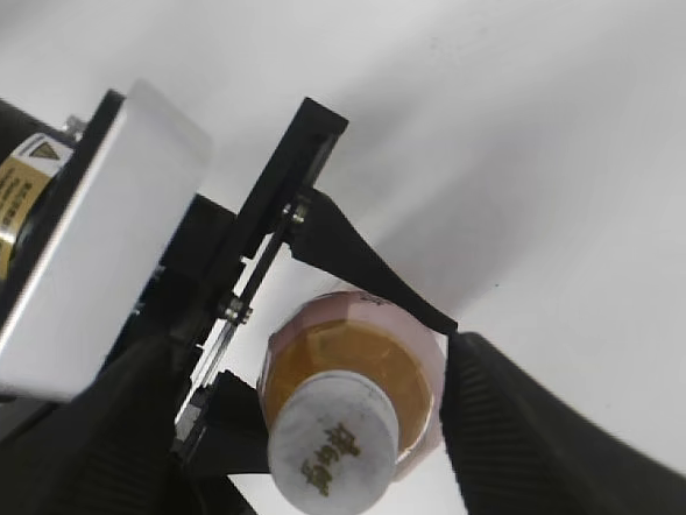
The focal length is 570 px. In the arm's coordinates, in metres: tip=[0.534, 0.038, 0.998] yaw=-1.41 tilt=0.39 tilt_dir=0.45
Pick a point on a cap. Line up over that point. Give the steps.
Cap: pixel (331, 456)
Going straight down, the gripper lands at: (326, 337)
Offset right in the image: about 0.004 m
Offset up in the image: about -0.020 m
Image right, in the arm's axes = (cos(yaw), sin(yaw)) = (cos(-1.41), sin(-1.41)) = (0.160, -0.987)
Image up, in the arm's axes = (-sin(yaw), cos(yaw)) = (0.987, 0.160)
Move = offset right * image right + offset up * image up = 0.004 * (0.160, -0.987) + (-0.020) * (0.987, 0.160) = (-0.019, -0.007) m
New position = tip + move = (0.534, 0.038) + (-0.019, -0.007) = (0.515, 0.031) m
Distance to move = sqrt((-0.019)^2 + (-0.007)^2) = 0.02025 m
Lined up before moving (within 0.02 m)? 0.02025 >= 0.02, so no
